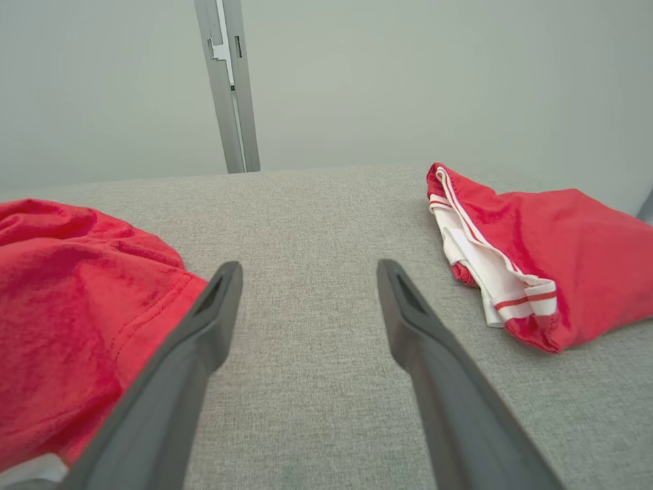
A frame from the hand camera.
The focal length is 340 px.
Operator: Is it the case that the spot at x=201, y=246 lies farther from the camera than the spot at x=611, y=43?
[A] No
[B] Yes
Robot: [A] No
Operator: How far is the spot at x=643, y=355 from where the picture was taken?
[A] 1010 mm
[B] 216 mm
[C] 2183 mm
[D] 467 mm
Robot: [B] 216 mm
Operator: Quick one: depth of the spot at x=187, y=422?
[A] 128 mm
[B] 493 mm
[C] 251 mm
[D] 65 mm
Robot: [D] 65 mm
